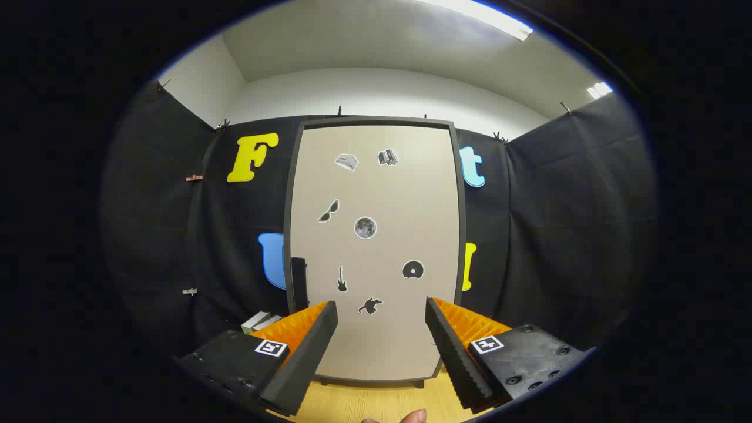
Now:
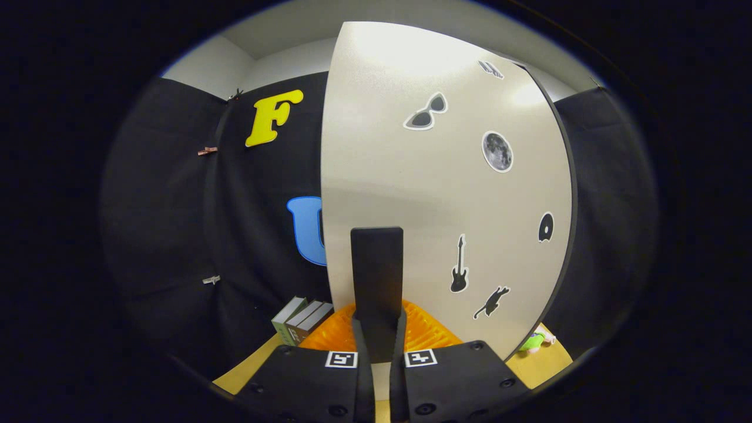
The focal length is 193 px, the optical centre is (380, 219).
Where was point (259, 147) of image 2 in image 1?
[239, 184]
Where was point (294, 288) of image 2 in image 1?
[259, 305]
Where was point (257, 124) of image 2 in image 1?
[238, 162]
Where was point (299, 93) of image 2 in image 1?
[276, 136]
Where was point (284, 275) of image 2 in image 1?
[251, 294]
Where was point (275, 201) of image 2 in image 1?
[248, 233]
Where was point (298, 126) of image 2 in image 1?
[271, 170]
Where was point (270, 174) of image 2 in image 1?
[245, 209]
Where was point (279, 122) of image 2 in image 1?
[257, 164]
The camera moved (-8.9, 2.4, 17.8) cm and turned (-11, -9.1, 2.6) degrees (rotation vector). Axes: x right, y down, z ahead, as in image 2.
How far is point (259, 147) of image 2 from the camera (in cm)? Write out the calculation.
Same point in image 1: (239, 184)
Lens distortion: too large to triangulate
Depth ≈ 66.6 cm
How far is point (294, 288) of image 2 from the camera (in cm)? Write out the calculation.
Same point in image 1: (259, 305)
Lens distortion: too large to triangulate
Depth ≈ 73.1 cm
